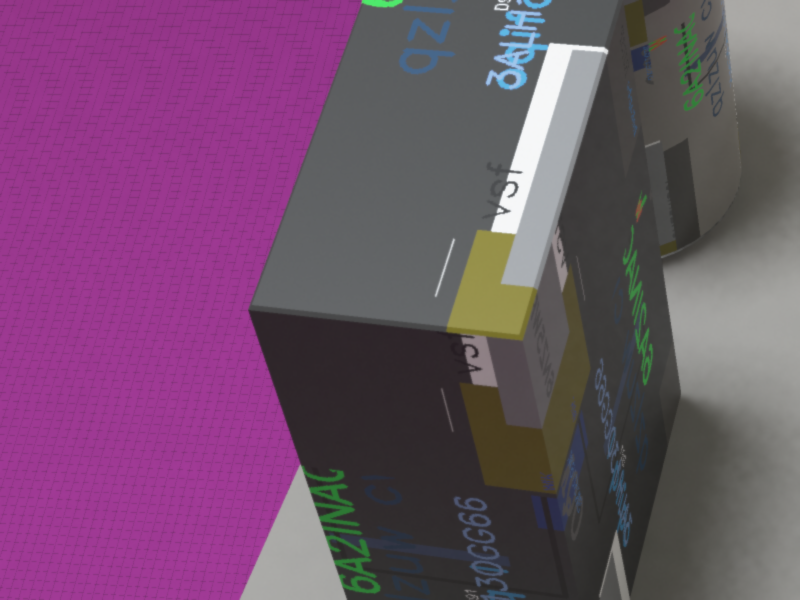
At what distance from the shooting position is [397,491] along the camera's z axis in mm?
610

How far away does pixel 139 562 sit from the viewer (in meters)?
2.184

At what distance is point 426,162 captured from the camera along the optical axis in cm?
58.5

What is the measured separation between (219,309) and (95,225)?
0.531 feet

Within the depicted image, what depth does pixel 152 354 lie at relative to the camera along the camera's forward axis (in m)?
2.316

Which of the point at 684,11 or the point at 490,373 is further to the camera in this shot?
the point at 684,11

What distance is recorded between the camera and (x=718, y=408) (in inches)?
28.18

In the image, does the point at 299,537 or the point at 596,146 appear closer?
the point at 596,146

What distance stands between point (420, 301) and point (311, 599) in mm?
161

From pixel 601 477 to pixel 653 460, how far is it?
0.060 meters

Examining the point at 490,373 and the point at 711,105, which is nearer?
the point at 490,373

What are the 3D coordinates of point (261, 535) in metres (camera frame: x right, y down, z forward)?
(-0.111, 0.189, 2.180)

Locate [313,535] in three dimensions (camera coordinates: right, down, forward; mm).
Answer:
(-23, 62, 712)

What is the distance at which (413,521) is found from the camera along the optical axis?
24.36 inches

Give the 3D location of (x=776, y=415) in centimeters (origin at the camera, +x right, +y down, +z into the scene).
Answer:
(9.8, 3.0, 71.1)

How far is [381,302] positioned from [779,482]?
175 mm

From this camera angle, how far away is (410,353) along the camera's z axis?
0.565 metres

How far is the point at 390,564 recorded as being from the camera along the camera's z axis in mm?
637

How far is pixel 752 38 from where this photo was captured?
79.6 cm

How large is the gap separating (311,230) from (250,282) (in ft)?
5.817

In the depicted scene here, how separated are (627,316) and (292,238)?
10.4 cm
